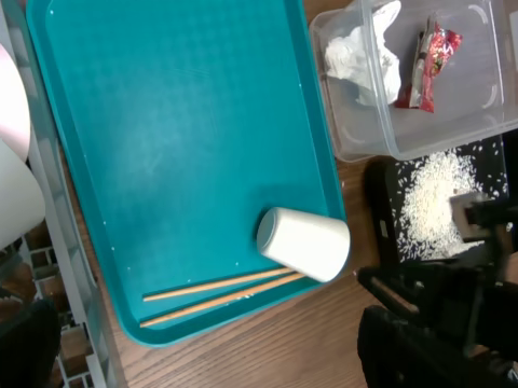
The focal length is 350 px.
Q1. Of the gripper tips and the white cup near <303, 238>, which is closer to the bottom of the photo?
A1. the gripper tips

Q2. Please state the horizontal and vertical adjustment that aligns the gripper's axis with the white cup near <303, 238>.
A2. right: 0.101 m, then down: 0.138 m

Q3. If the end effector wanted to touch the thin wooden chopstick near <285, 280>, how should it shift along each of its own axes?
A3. right: 0.095 m, then down: 0.222 m, then forward: 0.281 m

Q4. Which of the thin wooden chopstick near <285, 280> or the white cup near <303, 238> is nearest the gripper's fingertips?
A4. the white cup

